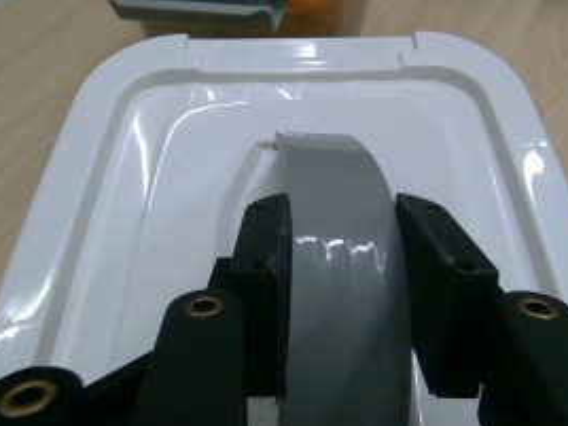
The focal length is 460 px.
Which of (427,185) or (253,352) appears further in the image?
(427,185)

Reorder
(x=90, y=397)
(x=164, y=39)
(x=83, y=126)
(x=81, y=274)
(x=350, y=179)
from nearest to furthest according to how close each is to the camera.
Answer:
(x=90, y=397) → (x=350, y=179) → (x=81, y=274) → (x=83, y=126) → (x=164, y=39)

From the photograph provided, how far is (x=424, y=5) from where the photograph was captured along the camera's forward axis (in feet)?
1.335

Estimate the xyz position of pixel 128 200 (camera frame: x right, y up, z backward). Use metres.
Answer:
(-0.050, 0.004, -0.149)

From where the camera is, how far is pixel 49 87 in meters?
0.384

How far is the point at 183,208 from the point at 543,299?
0.106m

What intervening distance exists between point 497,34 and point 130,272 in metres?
0.365

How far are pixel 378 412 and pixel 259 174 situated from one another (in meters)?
0.089

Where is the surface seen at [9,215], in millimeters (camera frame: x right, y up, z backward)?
(-180, -1, -308)

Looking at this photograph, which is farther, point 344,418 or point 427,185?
point 427,185

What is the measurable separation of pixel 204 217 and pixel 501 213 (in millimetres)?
88

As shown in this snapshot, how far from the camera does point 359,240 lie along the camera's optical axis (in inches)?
3.23

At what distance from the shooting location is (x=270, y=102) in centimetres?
16.9

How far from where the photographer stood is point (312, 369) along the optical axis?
0.237ft

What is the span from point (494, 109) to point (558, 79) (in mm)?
231

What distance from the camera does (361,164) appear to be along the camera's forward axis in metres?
0.097

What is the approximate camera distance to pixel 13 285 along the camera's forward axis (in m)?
0.116

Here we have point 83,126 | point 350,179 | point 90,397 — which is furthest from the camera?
point 83,126

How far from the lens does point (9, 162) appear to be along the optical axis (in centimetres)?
33.7

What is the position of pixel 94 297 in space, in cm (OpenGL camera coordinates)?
(-5.1, -2.3, -12.6)

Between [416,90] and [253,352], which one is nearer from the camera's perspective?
[253,352]

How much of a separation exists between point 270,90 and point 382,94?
0.137 feet

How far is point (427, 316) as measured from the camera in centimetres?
7.7
